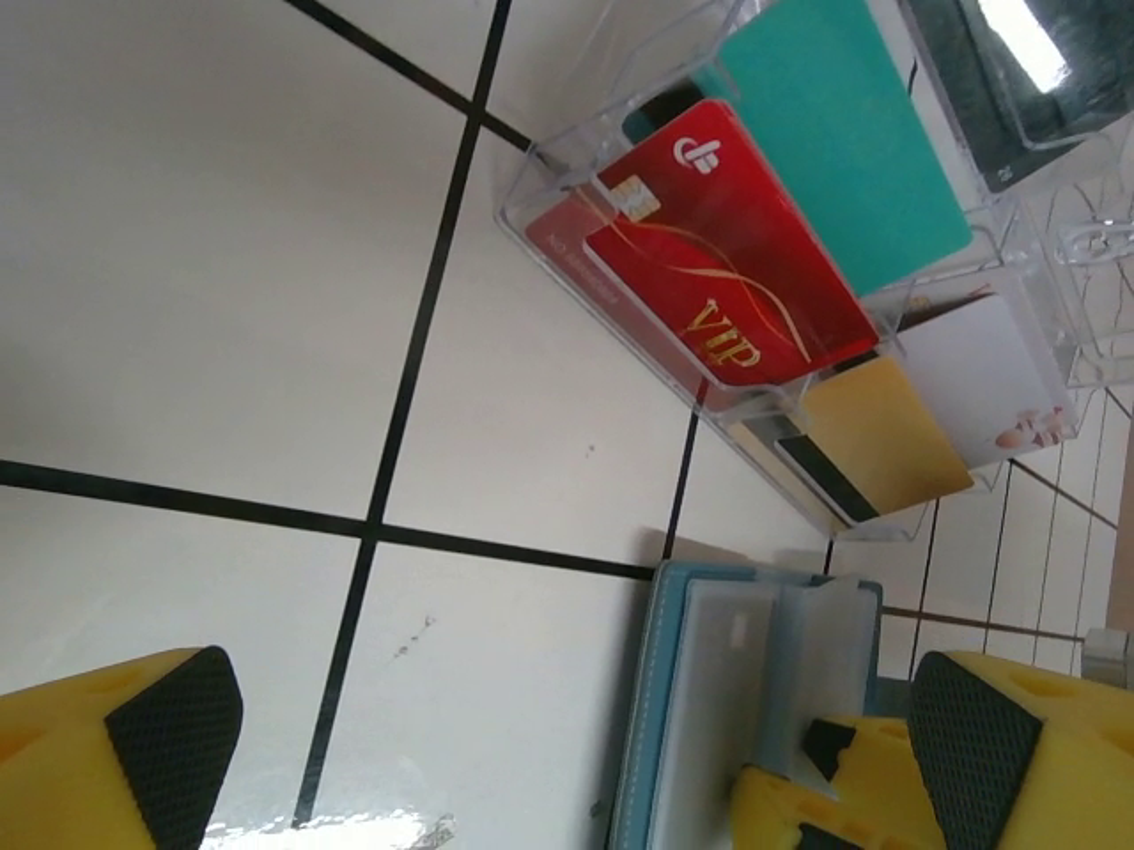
Prompt: Compared to 1 inch, is the red card seen at 711,243 wider?
Response: yes

Prompt: So how far away from us is the red card seen at 711,243 in this picture? Report lengths in inches. No need to be exact.
Response: 7 inches

